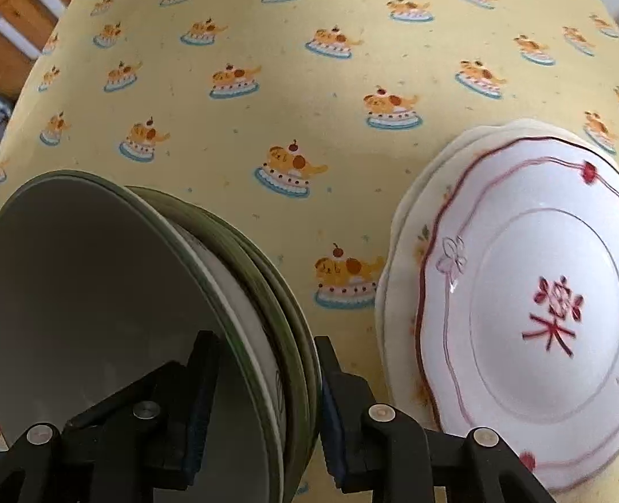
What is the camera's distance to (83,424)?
68 mm

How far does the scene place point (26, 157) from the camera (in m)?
0.246

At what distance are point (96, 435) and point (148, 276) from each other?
0.222 feet

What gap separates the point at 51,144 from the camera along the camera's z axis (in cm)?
24.6

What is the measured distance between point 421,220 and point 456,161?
39mm

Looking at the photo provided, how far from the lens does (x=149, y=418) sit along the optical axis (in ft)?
0.225

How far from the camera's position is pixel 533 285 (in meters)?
0.160

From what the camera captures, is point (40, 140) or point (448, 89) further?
point (40, 140)

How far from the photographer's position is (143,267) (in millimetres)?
119

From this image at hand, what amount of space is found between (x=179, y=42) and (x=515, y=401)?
1.166 feet

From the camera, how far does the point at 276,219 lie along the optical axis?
209mm

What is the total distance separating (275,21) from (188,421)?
0.292 m

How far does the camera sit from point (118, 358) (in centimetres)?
12.9

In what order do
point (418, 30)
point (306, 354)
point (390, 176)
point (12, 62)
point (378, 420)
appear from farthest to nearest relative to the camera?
point (12, 62), point (418, 30), point (390, 176), point (306, 354), point (378, 420)

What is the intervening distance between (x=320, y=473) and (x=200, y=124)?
0.239 metres

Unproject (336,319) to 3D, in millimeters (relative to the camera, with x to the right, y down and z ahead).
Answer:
(15, 37, 192)

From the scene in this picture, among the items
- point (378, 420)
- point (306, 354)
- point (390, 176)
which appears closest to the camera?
point (378, 420)

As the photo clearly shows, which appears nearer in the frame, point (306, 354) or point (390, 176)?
point (306, 354)

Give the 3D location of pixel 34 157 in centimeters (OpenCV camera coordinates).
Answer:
(-25.2, -9.1, 24.5)

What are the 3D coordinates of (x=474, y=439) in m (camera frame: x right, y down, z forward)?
(0.042, 0.044, 0.070)

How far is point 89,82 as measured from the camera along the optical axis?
0.258 metres

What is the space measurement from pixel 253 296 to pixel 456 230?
99 mm

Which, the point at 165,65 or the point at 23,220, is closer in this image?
the point at 23,220
